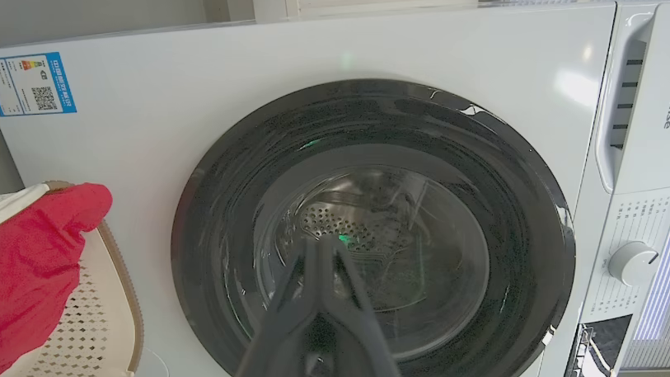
- Compute the depth of the spot at <478, 204> in camera coordinates.
- around 17.3 inches
- Would you say the spot at <464, 307> is behind the spot at <578, 139>, depth-wise, from the camera's view?
- yep
- Distance of the spot at <638, 33> from the lens?
- around 15.0 inches
